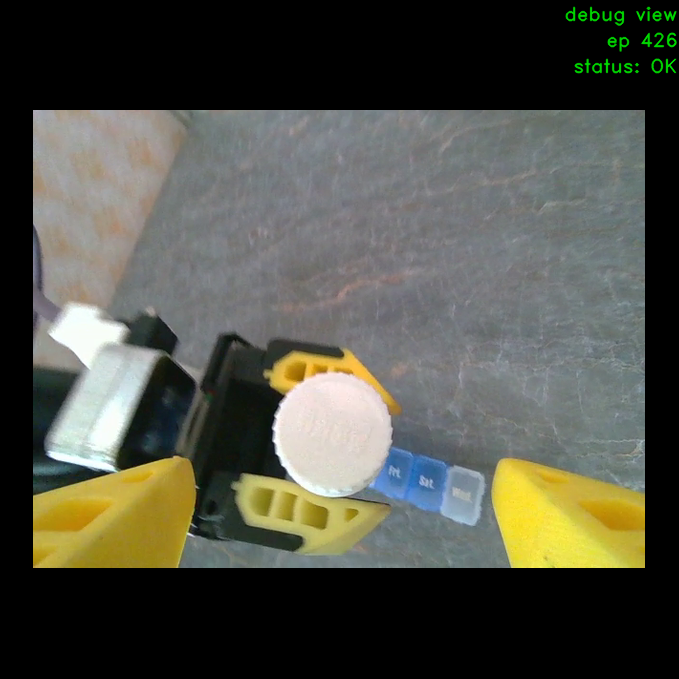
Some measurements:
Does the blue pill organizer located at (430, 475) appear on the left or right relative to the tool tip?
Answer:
right
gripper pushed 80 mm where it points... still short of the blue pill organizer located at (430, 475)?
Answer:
yes
